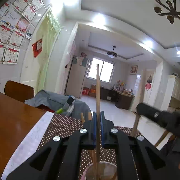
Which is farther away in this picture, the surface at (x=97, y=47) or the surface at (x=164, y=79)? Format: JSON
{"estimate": "surface at (x=97, y=47)"}

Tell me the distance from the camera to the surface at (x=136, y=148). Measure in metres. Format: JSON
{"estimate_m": 0.05}

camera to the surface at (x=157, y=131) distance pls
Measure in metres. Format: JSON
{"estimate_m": 1.57}

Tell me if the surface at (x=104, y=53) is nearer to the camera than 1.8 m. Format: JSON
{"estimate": false}

